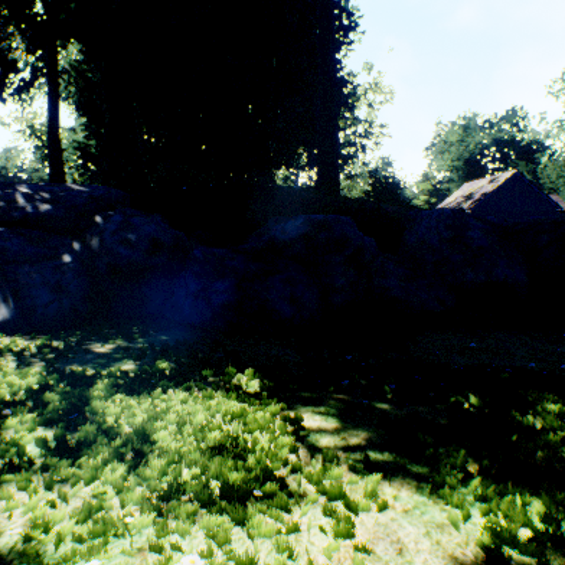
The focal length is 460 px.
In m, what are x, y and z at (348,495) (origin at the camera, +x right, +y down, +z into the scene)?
(0.35, 1.19, 2.75)

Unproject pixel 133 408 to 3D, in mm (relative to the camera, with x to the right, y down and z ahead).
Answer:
(-1256, 1038, 3819)

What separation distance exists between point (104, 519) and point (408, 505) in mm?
1609

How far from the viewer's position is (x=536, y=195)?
183ft

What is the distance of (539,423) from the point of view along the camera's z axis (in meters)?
3.99

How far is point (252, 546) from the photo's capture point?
222 centimetres

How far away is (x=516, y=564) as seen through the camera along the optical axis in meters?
2.24

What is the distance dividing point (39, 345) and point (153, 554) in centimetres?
490

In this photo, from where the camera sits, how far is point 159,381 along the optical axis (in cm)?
484

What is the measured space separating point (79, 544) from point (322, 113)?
47.1 feet

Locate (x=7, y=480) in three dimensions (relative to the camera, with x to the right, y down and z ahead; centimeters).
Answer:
(-164, 117, 269)

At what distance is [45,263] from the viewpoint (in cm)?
833

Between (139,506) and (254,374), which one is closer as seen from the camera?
(139,506)

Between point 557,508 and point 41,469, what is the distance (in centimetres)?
293

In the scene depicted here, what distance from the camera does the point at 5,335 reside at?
666 cm

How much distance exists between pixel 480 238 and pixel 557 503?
10046 mm

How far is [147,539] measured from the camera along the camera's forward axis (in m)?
2.13

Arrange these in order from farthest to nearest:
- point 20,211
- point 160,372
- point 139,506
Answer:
point 20,211, point 160,372, point 139,506

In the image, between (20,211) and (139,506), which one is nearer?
(139,506)

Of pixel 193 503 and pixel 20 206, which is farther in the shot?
pixel 20 206

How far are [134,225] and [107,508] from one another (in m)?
7.31

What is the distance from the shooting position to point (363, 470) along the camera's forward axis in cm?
306

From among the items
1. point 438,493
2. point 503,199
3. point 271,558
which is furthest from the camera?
point 503,199
